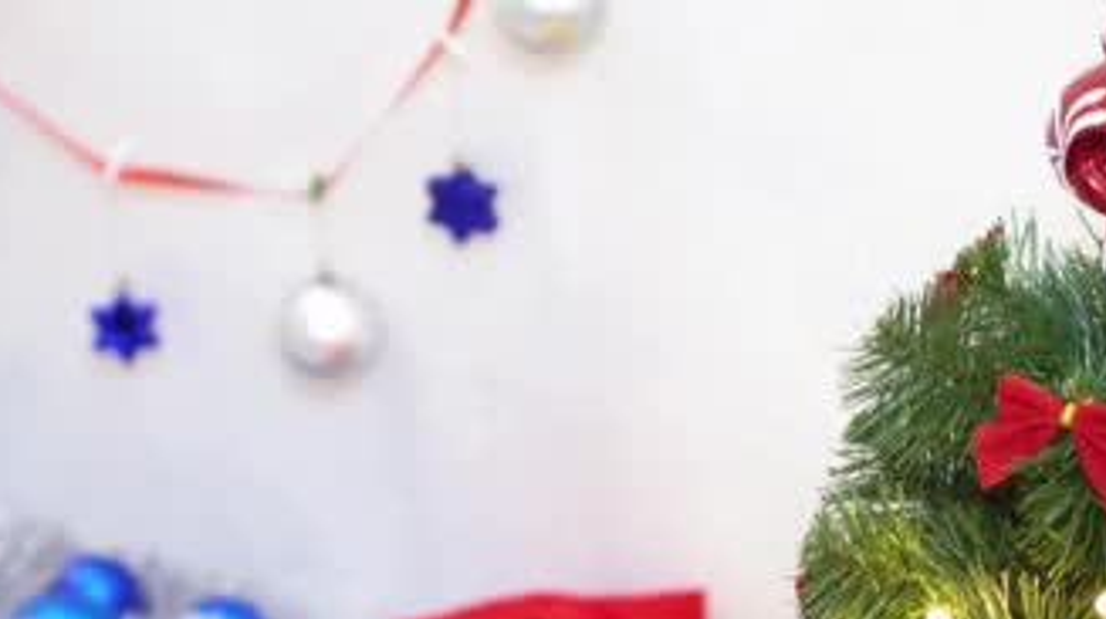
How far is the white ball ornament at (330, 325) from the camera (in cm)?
172.9
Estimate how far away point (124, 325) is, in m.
1.858
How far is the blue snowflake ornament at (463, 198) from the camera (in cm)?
164.2
